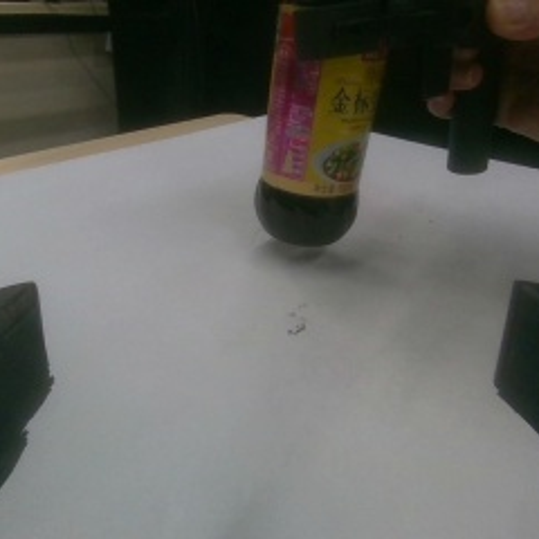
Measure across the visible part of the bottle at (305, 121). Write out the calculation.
Actual span: about 5.8 cm
Opposite edges: (267, 116), (370, 130)
Span in pixels = sqrt((370 - 267)^2 + (130 - 116)^2) = 104 px
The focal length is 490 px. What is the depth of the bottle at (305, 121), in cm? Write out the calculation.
Distance = focal length * actual span / span in pixels = 490 * 5.8 / 104 = 27.3 cm
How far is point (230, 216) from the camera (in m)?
0.38
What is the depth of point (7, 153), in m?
1.60
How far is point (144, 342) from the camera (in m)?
0.24
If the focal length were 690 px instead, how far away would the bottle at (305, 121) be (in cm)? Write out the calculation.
Distance = focal length * actual span / span in pixels = 690 * 5.8 / 104 = 38.5 cm
